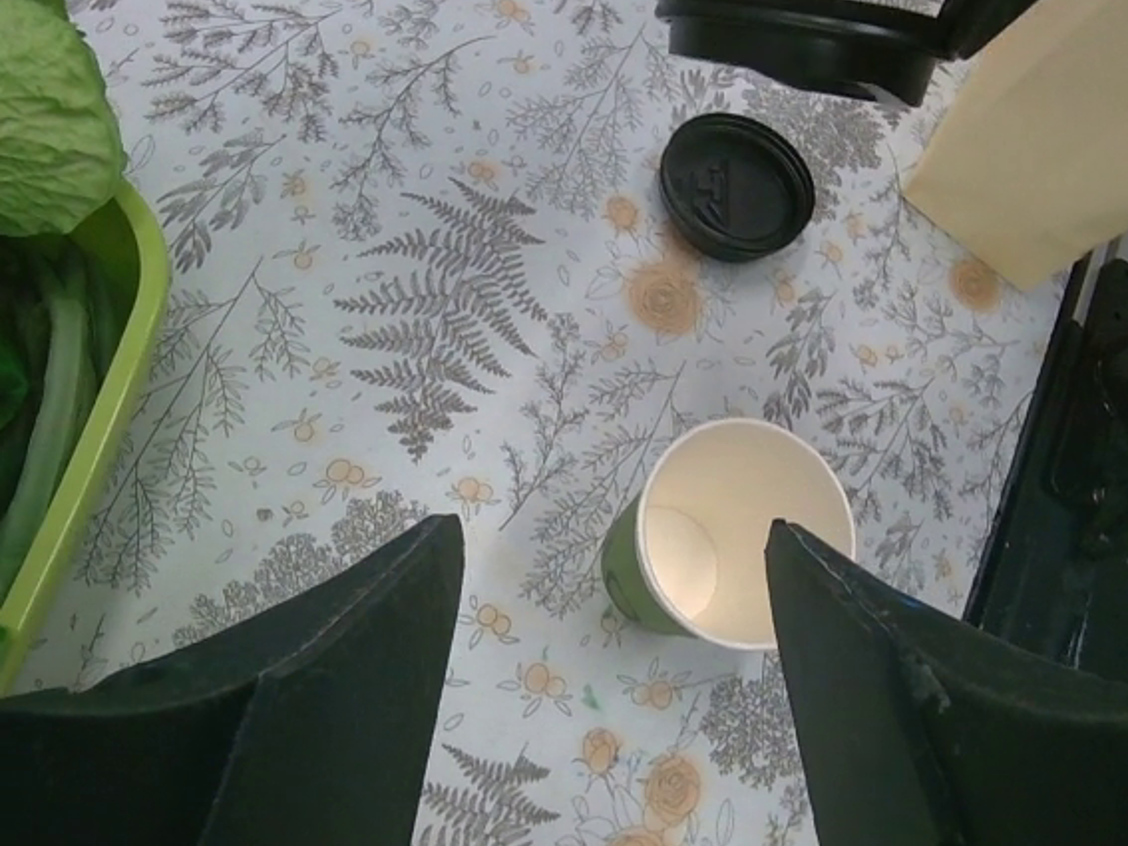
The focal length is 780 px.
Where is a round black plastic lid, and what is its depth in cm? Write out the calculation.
Location: (737, 186)
Edges: (676, 130), (789, 243)
Size in pixels = √((789 − 676)² + (243 − 130)²) = 160 px
True size ≈ 9.1 cm
Distance from the camera = focal length × true size / size in pixels = 780 × 9.1 / 160 = 44.4 cm
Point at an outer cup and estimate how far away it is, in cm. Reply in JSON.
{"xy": [683, 554], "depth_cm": 39.5}
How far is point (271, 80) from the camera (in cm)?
40.6
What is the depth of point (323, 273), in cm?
38.5
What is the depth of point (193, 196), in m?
0.377
